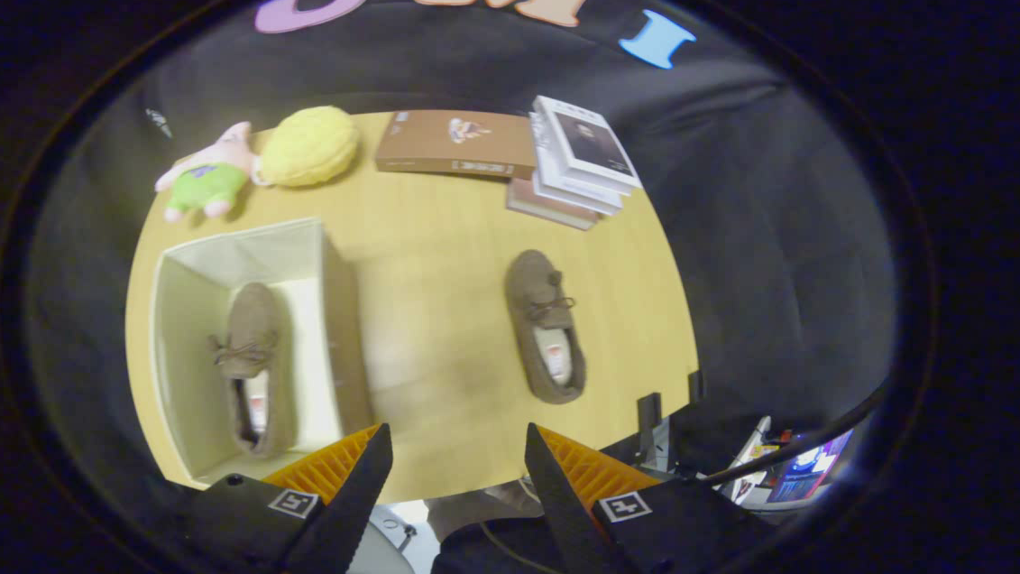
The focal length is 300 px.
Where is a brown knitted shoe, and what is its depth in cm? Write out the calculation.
Pixel: (539, 304)
Edges: (514, 334), (571, 320)
Size in the image = √((571 - 514)² + (334 - 320)²) = 59 px
Real size ≈ 7.6 cm
Distance from the camera = focal length · real size / size in the image = 300 · 7.6 / 59 = 38.6 cm
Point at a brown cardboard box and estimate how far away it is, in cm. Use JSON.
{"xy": [435, 139], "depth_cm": 39.5}
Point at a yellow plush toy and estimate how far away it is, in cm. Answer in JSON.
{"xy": [310, 146], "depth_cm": 30.6}
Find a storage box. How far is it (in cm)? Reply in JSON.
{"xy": [282, 254], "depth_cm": 26.6}
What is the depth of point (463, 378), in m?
0.383
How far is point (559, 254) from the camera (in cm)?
46.3
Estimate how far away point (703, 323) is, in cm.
89.2
